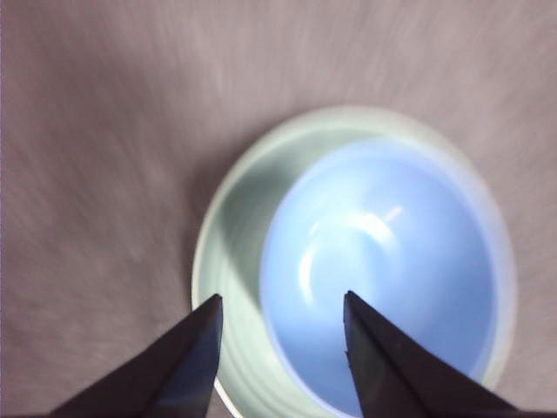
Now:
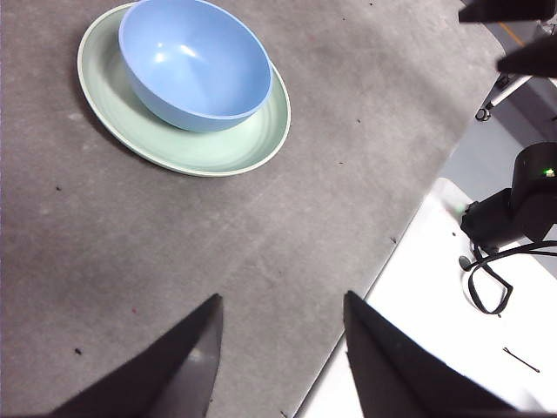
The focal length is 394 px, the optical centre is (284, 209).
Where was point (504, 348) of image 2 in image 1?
out of view
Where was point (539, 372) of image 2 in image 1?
out of view
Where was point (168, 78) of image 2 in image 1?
[324, 249]
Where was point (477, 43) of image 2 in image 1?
out of view
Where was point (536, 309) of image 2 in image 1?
out of view
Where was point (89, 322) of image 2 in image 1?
out of view
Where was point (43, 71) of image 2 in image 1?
[149, 251]
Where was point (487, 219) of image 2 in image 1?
out of view
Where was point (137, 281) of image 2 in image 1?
out of view
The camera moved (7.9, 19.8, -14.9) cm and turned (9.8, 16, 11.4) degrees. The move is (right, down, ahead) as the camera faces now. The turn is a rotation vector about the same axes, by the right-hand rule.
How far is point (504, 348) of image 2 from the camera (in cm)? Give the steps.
In image 1: out of view, so can't triangulate
Estimated depth ≈ 45.1 cm
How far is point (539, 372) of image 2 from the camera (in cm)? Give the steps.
In image 1: out of view, so can't triangulate
Estimated depth ≈ 46.1 cm
